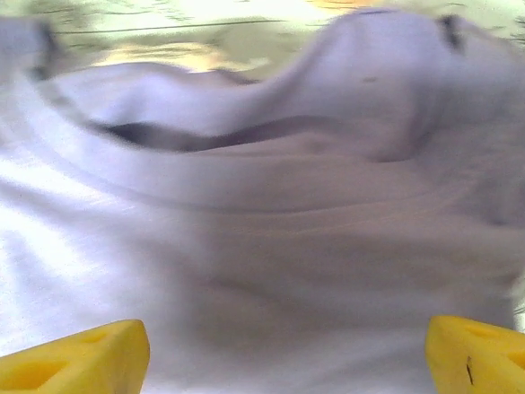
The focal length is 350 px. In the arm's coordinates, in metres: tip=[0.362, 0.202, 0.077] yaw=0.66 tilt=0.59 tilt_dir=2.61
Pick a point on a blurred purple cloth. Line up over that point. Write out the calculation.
Blurred purple cloth: pixel (289, 219)
Spot straight below the gripper: (298, 320)
Offset right in the image ≈ 0.000 m
Offset up in the image ≈ 0.031 m
Image right, in the arm's axes = (cos(yaw), sin(yaw)) = (cos(0.66), sin(0.66)) = (0.790, 0.613)
Image up, in the arm's axes = (-sin(yaw), cos(yaw)) = (-0.613, 0.790)
Move = offset right × image right + offset up × image up = 0.000 × (0.790, 0.613) + 0.031 × (-0.613, 0.790) = (-0.019, 0.024) m
Target = tip + move = (0.362, 0.202) + (-0.019, 0.024) = (0.343, 0.226) m
Distance to move = √((-0.019)² + 0.024²) = 0.031 m
Lined up already (within 0.02 m)? 0.031 ≥ 0.02, so no
